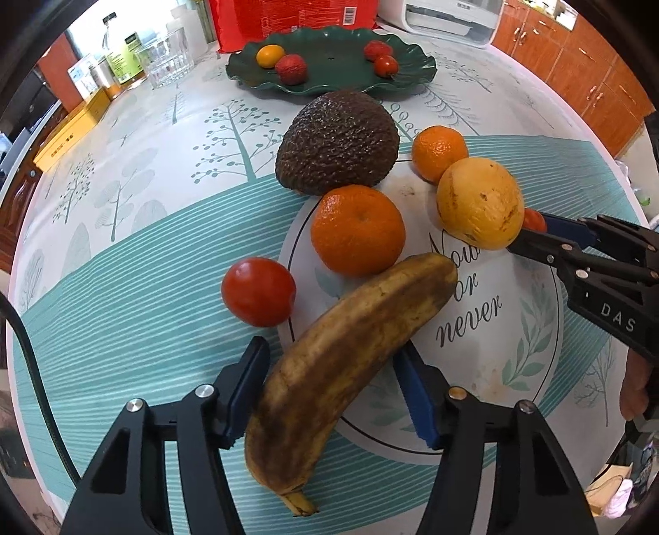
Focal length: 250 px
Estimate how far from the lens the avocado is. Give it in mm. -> 109mm
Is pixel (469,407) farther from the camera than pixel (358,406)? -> no
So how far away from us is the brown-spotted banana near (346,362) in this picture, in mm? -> 88mm
